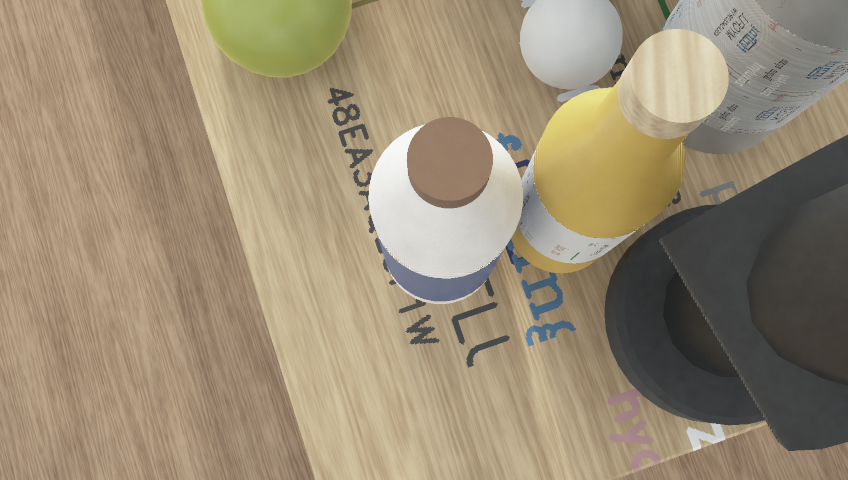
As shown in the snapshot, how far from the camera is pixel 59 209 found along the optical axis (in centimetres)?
118.6

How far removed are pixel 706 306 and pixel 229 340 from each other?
0.908 meters

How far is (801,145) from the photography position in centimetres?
49.2

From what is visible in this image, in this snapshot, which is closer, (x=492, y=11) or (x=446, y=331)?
(x=446, y=331)

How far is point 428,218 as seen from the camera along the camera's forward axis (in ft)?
1.044

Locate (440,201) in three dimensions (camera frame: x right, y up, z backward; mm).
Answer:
(6, 13, -293)

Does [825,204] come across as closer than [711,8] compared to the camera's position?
Yes

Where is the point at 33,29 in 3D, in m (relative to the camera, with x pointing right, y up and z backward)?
(-0.569, 0.307, -1.231)

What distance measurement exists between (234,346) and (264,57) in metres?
0.766

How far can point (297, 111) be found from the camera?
49.6 centimetres

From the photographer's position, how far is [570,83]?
46.5cm

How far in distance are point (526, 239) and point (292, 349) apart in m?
0.144

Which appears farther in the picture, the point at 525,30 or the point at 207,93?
the point at 207,93

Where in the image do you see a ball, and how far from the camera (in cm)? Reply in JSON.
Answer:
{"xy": [571, 41], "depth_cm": 44.7}

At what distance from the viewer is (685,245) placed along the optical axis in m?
0.331

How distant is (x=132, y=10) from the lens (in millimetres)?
1236

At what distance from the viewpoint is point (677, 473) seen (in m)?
1.123

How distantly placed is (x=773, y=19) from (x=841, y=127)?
18.6cm
